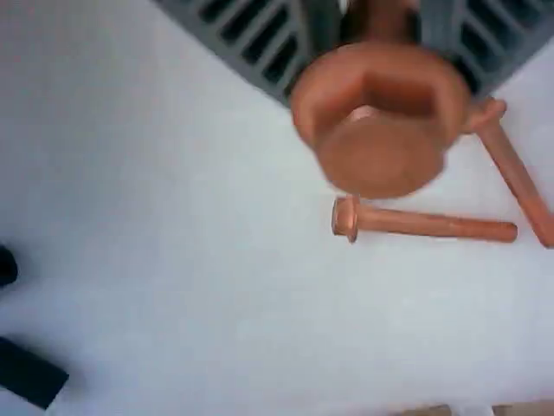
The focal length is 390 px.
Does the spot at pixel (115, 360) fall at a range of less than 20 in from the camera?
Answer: Yes.
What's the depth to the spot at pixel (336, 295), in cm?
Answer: Around 30.4 cm.
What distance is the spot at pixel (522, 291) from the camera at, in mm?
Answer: Around 311 mm.
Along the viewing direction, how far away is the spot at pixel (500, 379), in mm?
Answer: Around 291 mm.
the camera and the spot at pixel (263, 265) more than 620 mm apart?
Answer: No.
